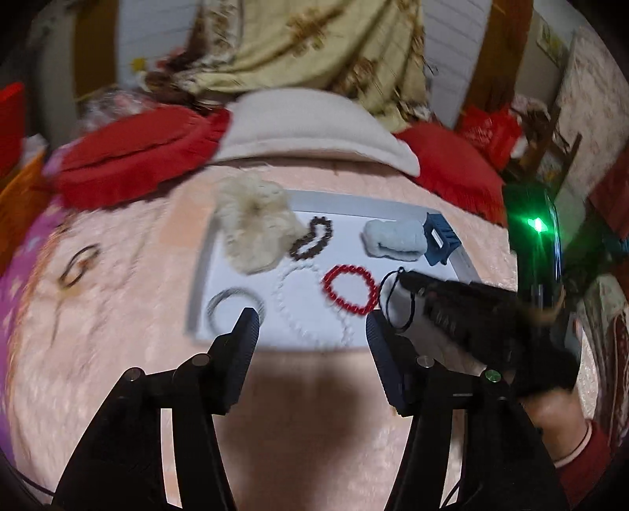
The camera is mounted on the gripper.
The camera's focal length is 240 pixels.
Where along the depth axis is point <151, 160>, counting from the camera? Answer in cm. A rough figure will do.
28 centimetres
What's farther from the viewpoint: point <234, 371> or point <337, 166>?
point <337, 166>
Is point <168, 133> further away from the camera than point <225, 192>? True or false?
true
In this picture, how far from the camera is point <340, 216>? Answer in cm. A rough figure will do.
34 centimetres
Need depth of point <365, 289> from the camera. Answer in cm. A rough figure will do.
27 centimetres
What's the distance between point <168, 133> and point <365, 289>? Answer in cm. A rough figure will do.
38 centimetres
